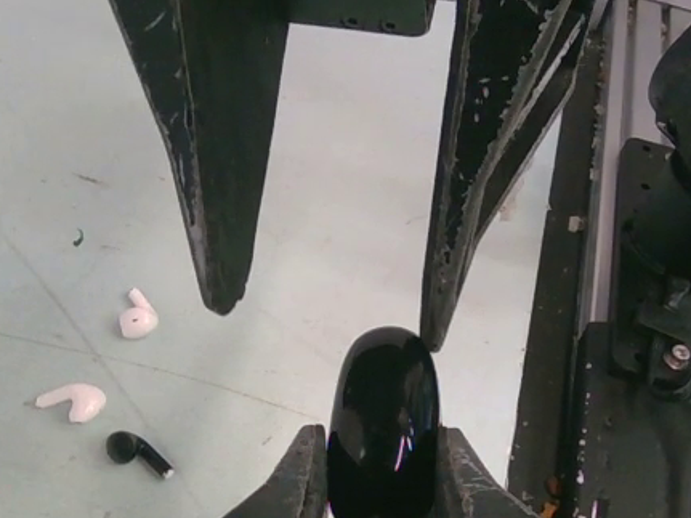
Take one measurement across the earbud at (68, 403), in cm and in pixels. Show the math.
True size ≈ 3.4 cm
Edges: (34, 403), (105, 403)
Apparent size = 105 − 34 = 71 px
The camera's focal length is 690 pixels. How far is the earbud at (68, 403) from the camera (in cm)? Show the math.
Depth = focal length × true size / apparent size = 690 × 3.4 / 71 = 33.0 cm
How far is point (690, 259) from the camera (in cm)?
38.3
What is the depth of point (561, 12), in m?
0.12
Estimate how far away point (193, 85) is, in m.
0.13
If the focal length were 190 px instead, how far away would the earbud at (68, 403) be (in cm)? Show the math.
Depth = focal length × true size / apparent size = 190 × 3.4 / 71 = 9.1 cm
